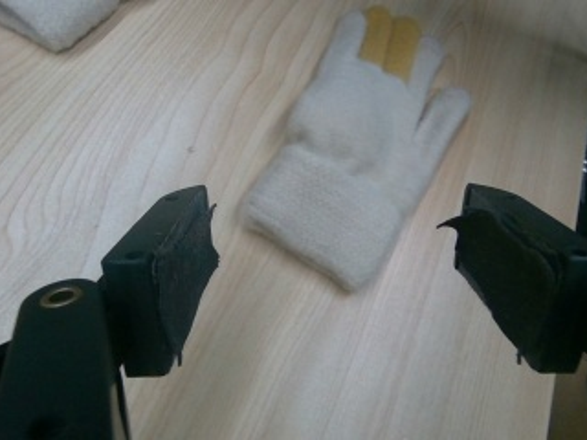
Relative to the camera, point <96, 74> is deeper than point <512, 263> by 14cm.
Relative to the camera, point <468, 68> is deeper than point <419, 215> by 6cm.
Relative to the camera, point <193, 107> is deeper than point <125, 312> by 15cm.
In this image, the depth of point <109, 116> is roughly 22cm.
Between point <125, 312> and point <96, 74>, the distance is 20cm.
